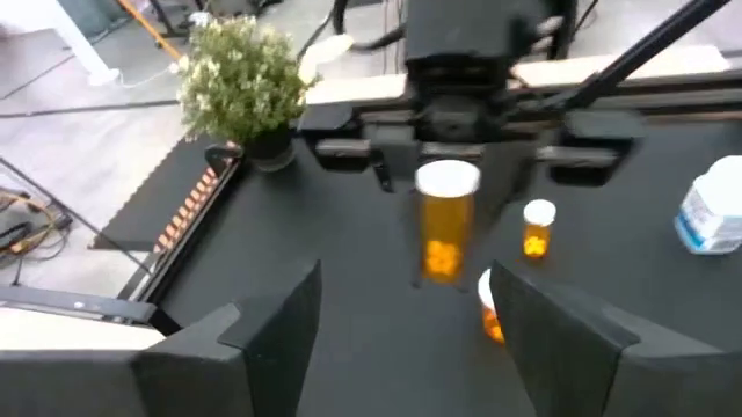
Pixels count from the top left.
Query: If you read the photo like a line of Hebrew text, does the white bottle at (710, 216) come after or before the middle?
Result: Before.
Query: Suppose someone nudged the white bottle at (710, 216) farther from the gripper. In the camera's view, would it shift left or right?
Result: Right.
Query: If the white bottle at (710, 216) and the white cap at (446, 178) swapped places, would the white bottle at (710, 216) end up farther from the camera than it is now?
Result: No.
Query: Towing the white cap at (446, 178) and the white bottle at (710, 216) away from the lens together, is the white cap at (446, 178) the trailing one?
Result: Yes.
